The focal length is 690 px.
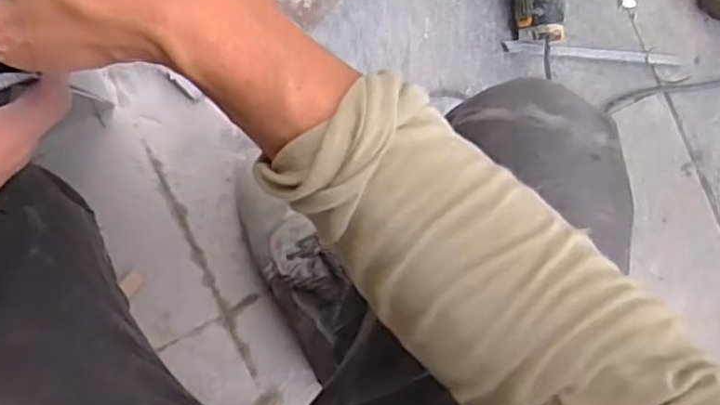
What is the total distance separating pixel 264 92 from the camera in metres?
0.26

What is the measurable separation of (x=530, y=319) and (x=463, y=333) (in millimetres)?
27

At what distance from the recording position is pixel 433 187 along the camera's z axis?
10.37 inches

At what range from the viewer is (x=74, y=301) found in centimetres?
49.4

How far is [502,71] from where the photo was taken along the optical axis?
0.83 metres

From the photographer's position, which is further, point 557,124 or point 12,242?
point 12,242

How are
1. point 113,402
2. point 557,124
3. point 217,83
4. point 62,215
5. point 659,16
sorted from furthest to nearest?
point 659,16, point 62,215, point 113,402, point 557,124, point 217,83

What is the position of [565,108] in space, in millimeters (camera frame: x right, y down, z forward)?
(101, -48, 342)

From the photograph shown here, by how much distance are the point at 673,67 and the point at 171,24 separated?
2.626ft

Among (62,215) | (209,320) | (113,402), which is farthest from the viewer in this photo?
(209,320)

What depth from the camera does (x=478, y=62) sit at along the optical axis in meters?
0.82

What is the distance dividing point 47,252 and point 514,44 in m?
0.57

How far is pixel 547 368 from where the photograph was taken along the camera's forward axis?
265mm

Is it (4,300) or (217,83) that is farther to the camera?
(4,300)

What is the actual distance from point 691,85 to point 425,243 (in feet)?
2.54

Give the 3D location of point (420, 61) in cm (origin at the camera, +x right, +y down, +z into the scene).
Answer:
(7.0, -16.7, 80.2)

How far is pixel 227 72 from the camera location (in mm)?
260

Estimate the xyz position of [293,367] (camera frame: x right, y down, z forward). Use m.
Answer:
(-0.074, 0.178, 0.794)

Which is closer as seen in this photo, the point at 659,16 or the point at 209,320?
the point at 209,320

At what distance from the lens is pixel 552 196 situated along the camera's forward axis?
0.33m

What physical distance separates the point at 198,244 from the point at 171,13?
0.52 m

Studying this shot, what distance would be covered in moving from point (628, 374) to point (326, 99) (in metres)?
0.15

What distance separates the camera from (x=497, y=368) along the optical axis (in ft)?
0.90
